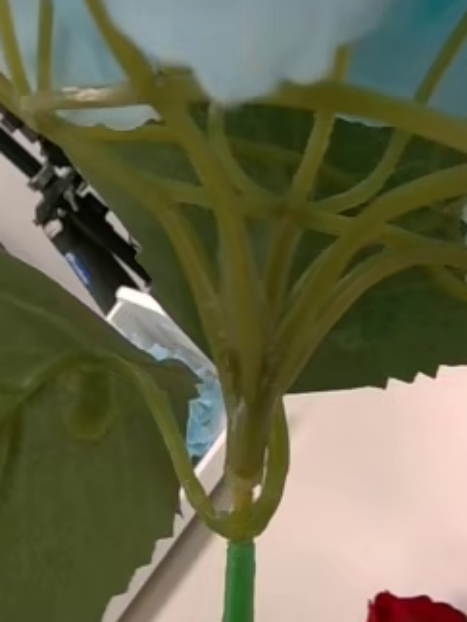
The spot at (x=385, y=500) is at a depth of 20.3 inches.
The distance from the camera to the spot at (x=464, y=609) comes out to 16.3 inches.
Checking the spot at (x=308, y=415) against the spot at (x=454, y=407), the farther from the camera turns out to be the spot at (x=308, y=415).
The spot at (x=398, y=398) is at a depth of 22.5 inches.
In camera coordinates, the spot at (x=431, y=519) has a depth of 18.6 inches.
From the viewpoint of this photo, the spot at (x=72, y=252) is 46.5 inches away.
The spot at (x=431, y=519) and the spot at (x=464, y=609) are 2.7 inches apart.
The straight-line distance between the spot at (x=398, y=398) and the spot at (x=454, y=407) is 2.3 inches.
